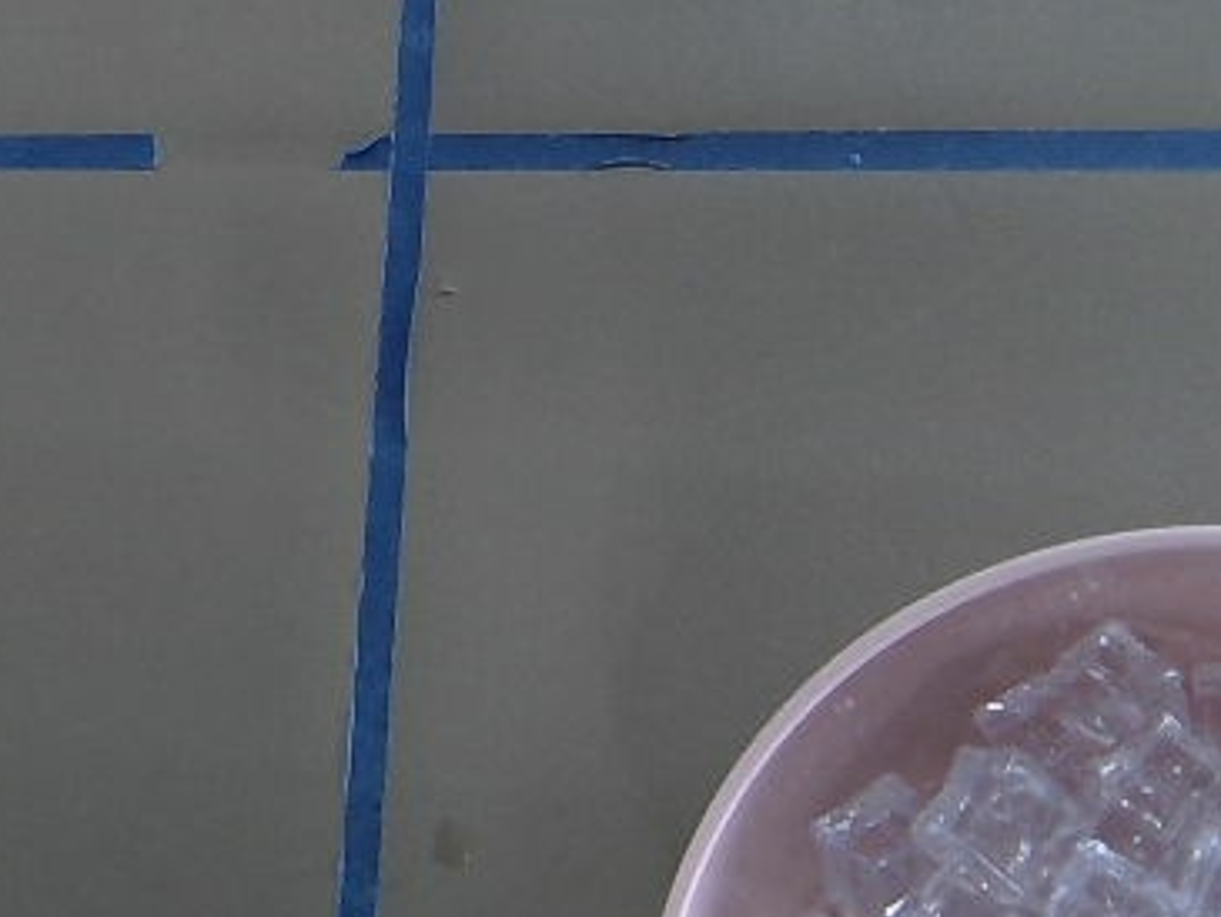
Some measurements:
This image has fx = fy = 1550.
Input: Looking at the picture, what's the actual width of the ice at (874, 865) (millimetres)? Reply in plain English.
Output: It's about 23 millimetres across.
